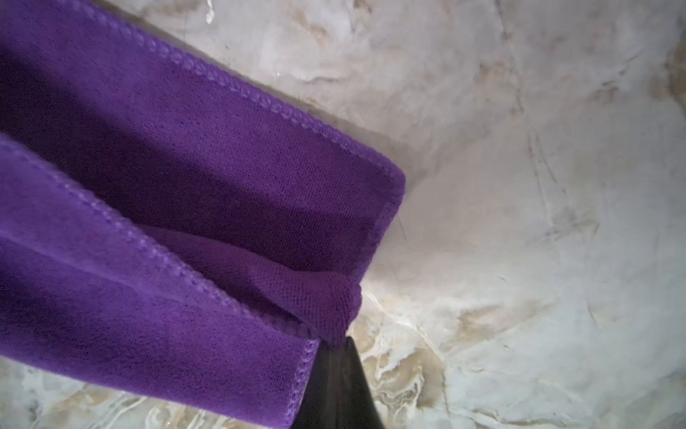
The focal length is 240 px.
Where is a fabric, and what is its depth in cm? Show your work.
Pixel: (196, 215)
Edge pixels: (92, 382), (214, 66)
Size in pixels = √((214 − 92)² + (382 − 66)²) = 339 px
True size ≈ 15.4 cm
Depth = focal length × true size ÷ size in pixels = 240 × 15.4 ÷ 339 = 10.9 cm
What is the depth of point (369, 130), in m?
0.110
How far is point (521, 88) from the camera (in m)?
0.110
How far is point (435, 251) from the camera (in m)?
0.128
